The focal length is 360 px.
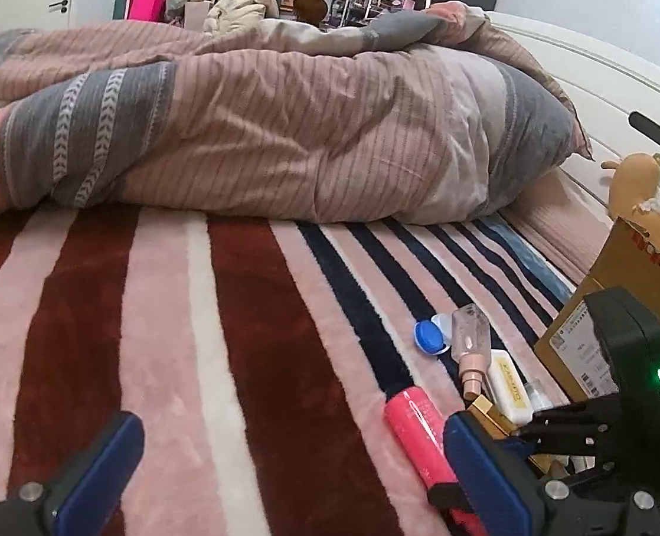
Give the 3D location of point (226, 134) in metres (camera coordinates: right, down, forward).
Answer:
(-0.101, -0.138, 0.342)

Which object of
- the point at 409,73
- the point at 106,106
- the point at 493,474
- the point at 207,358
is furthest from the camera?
the point at 409,73

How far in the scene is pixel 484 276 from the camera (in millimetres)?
450

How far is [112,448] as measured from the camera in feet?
0.257

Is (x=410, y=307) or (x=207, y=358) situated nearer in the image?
(x=207, y=358)

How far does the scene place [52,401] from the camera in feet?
0.537

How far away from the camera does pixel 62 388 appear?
0.174 meters

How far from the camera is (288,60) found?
35.9 centimetres

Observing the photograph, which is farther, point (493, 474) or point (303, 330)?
point (303, 330)

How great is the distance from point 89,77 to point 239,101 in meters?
0.158

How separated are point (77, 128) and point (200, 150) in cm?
12.8

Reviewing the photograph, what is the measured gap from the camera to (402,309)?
0.343 meters

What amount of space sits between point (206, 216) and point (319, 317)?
0.607 ft

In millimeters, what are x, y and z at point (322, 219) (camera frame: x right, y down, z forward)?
(-9, -60, 446)

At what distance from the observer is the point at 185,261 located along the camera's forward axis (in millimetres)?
312

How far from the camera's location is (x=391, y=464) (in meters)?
0.205

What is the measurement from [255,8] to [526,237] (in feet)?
5.655

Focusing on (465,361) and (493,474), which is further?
(465,361)

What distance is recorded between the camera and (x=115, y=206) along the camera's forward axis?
35.6 cm

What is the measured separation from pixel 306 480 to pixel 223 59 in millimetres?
376

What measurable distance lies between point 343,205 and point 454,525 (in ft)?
1.180

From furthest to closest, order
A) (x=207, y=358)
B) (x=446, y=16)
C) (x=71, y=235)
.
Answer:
1. (x=446, y=16)
2. (x=71, y=235)
3. (x=207, y=358)

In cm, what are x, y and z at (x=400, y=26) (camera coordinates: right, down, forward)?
(11.5, -36.8, 45.4)
